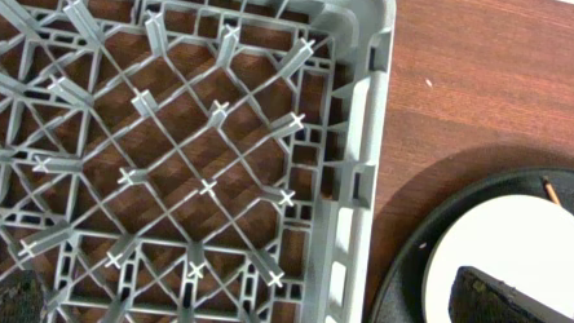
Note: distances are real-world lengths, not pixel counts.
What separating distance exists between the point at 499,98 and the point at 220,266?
316mm

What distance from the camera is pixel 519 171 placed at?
41.0 centimetres

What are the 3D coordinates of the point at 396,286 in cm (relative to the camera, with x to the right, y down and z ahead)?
(9.7, 11.2, 39.2)

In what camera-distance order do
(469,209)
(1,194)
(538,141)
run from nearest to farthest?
(1,194), (469,209), (538,141)

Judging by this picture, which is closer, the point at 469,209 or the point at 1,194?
the point at 1,194

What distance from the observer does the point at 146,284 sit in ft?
1.11

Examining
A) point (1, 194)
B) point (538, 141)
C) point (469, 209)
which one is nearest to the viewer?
point (1, 194)

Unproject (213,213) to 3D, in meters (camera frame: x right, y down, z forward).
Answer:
(-0.062, 0.044, 0.354)

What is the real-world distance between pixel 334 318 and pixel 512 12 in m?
0.35

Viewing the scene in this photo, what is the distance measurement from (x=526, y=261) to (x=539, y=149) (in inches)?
4.39

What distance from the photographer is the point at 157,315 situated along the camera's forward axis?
338mm

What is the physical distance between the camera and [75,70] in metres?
0.33

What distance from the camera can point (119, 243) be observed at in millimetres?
328

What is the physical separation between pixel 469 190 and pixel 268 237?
0.19 meters

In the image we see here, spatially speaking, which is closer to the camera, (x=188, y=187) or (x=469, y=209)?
(x=188, y=187)

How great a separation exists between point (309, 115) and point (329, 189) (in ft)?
0.22

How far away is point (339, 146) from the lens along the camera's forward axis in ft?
1.15

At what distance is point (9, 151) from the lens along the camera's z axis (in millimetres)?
304

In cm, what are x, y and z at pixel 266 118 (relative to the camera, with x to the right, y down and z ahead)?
(-1.8, -3.8, 36.6)

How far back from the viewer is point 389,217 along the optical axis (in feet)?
1.31

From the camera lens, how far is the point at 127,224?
0.34m

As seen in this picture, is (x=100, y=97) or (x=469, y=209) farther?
(x=469, y=209)

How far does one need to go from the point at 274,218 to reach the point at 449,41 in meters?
0.24
